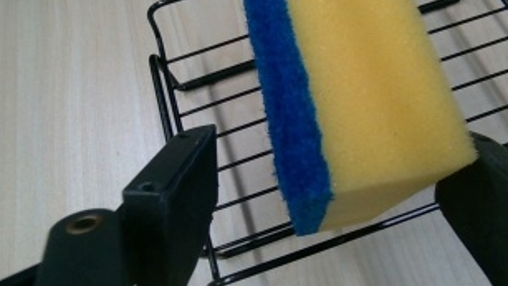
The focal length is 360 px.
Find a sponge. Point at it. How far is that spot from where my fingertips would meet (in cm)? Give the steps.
Where the fingertips would meet: at (320, 149), depth ≈ 11.2 cm
Sponge: at (369, 134), depth ≈ 6.3 cm
Ahead = object depth − fingertip depth = 6.3 − 11.2 = -4.9 cm
Right of the fingertips ≈ 0.5 cm
Down from the fingertips ≈ -0.6 cm
Total distance = √(ahead² + right² + down²) = √((-4.9)² + 0.5² + (-0.6)²) = 5.0 cm
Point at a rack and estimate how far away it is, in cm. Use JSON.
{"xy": [201, 91], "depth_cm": 23.1}
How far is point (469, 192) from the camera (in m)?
0.086
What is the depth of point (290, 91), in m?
0.067
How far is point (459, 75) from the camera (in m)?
0.219
